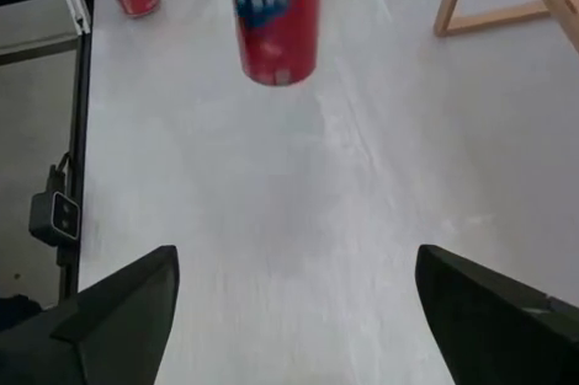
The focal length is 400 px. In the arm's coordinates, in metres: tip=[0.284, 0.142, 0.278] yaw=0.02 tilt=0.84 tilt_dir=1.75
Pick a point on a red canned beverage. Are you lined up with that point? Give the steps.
Red canned beverage: at (277, 1)
Going straight down, the gripper lands at: (331, 359)
Offset right in the image ≈ -0.015 m
Offset up in the image ≈ 0.206 m
Image right, in the arm's axes = (cos(yaw), sin(yaw)) = (cos(0.02), sin(0.02)) = (1.000, 0.020)
Image up, in the arm's axes = (-sin(yaw), cos(yaw)) = (-0.020, 1.000)
Move = offset right * image right + offset up * image up = -0.015 * (1.000, 0.020) + 0.206 * (-0.020, 1.000) = (-0.019, 0.206) m
Goal = tip + move = (0.284, 0.142) + (-0.019, 0.206) = (0.265, 0.348) m
Distance to move = sqrt((-0.019)^2 + 0.206^2) = 0.207 m
Lined up (within 0.02 m)? 0.207 >= 0.02, so no
